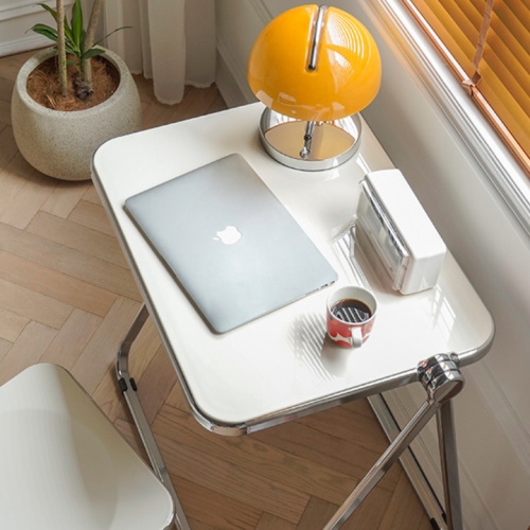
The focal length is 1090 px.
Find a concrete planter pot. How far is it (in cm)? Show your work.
Pixel: (71, 128)
Edges: (16, 140), (139, 103)
Apparent span = √((139 − 16)² + (140 − 103)²) = 128 px
Actual span ≈ 32.0 cm
Depth = focal length × actual span ÷ apparent span = 1090 × 32.0 ÷ 128 = 272.5 cm
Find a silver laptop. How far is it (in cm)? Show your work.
Pixel: (229, 243)
Edges: (153, 188), (303, 296)
Apparent span = √((303 − 153)² + (296 − 188)²) = 185 px
Actual span ≈ 31.3 cm
Depth = focal length × actual span ÷ apparent span = 1090 × 31.3 ÷ 185 = 184.4 cm
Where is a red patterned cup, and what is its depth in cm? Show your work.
Pixel: (351, 316)
Edges: (346, 346), (355, 286)
Apparent span = √((355 − 346)² + (346 − 286)²) = 61 px
Actual span ≈ 9.5 cm
Depth = focal length × actual span ÷ apparent span = 1090 × 9.5 ÷ 61 = 169.8 cm
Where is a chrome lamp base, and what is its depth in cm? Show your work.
Pixel: (310, 141)
Edges: (260, 137), (359, 144)
Apparent span = √((359 − 260)² + (144 − 137)²) = 99 px
Actual span ≈ 18.3 cm
Depth = focal length × actual span ÷ apparent span = 1090 × 18.3 ÷ 99 = 201.5 cm
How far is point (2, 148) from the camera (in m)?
2.93
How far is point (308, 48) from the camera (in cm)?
177.6
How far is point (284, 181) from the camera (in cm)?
194.2
